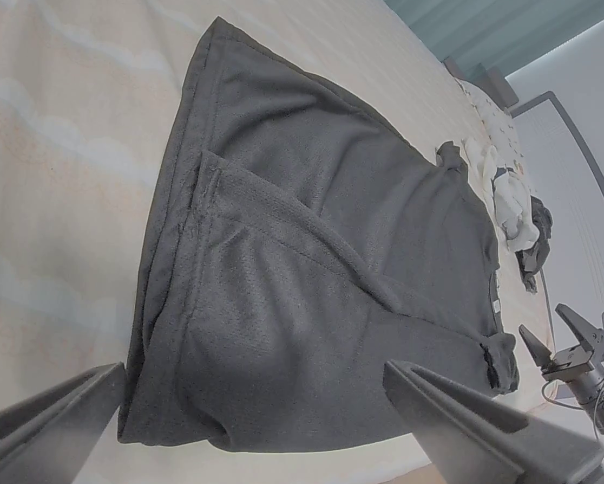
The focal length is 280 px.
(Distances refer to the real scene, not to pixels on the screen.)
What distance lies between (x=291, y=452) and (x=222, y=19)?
0.313 meters

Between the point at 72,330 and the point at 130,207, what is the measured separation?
0.063 metres

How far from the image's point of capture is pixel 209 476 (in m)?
0.104

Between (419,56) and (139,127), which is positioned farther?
(419,56)

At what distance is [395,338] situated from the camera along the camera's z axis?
0.669 ft

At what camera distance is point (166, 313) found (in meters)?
0.104

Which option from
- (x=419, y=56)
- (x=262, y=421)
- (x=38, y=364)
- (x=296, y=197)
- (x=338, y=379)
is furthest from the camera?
(x=419, y=56)

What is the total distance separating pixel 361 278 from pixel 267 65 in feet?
0.592

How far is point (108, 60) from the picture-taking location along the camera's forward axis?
12.7 centimetres

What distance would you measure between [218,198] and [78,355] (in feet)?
0.328

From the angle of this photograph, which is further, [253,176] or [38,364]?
[253,176]

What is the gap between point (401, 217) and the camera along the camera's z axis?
28.6 centimetres

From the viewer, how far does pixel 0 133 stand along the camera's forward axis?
76 millimetres

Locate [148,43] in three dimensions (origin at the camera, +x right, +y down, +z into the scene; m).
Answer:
(-0.102, -0.139, 0.149)

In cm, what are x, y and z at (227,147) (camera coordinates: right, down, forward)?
(-4.4, -5.7, 15.9)

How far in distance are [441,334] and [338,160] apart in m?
0.193

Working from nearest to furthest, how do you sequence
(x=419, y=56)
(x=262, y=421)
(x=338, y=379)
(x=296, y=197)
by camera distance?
(x=262, y=421)
(x=338, y=379)
(x=296, y=197)
(x=419, y=56)

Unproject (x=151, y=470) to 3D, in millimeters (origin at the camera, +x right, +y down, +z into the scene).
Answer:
(-59, 99, 89)

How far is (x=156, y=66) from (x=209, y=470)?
0.235 meters

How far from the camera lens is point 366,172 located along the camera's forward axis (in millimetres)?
263

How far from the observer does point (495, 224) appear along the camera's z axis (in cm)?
66.0

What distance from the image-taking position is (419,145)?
0.426 meters

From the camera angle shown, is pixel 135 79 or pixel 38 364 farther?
pixel 135 79
